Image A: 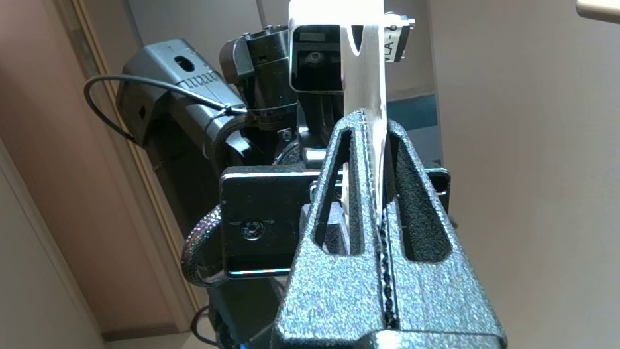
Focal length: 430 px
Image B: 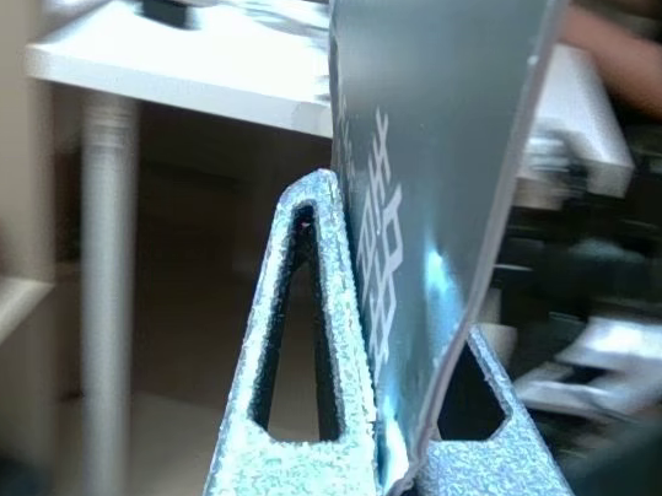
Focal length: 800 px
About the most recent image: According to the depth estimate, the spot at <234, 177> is 209.2 centimetres from the camera.
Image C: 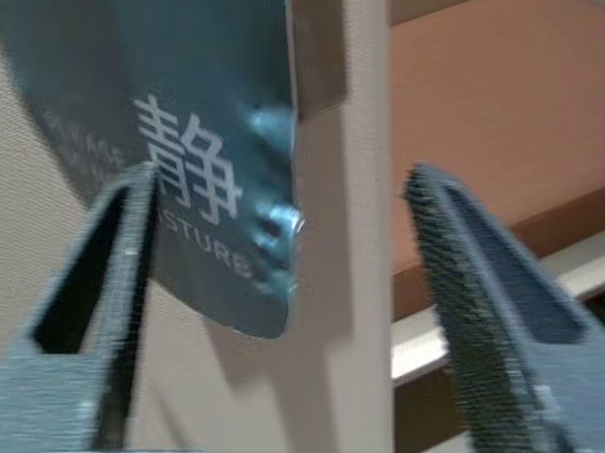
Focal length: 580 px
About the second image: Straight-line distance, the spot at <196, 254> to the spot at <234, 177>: 33.9 centimetres.
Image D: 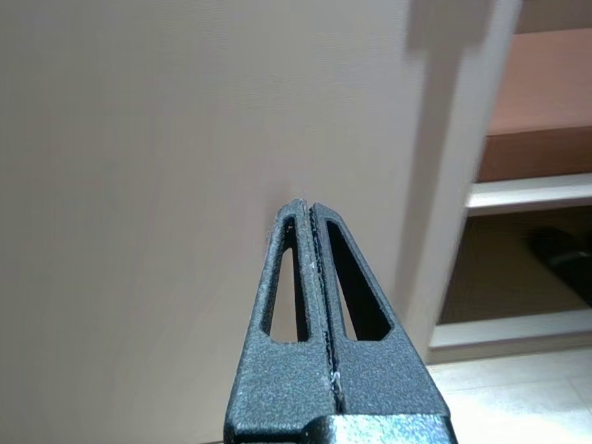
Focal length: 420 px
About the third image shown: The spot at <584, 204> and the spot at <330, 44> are 53.3 centimetres apart.
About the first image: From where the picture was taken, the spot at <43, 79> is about 115.3 centimetres away.
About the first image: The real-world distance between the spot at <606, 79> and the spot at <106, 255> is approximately 153.5 centimetres.
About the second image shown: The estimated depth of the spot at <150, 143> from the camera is 209.4 centimetres.
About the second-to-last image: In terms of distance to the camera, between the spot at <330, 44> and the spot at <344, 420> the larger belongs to the spot at <344, 420>.
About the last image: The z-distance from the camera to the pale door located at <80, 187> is 42.8 centimetres.
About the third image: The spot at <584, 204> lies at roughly 65.1 centimetres from the camera.
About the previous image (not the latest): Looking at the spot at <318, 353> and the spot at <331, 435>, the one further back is the spot at <331, 435>.
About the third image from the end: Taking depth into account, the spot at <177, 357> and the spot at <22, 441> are 44.1 centimetres apart.
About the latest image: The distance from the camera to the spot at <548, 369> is 88.6 centimetres.
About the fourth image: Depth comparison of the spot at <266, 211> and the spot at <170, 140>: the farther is the spot at <266, 211>.
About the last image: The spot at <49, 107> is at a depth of 37.6 centimetres.
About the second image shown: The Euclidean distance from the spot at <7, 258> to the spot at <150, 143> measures 118.5 centimetres.
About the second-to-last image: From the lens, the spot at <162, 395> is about 30.3 centimetres away.
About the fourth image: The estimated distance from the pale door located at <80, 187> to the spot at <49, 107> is 8.7 centimetres.
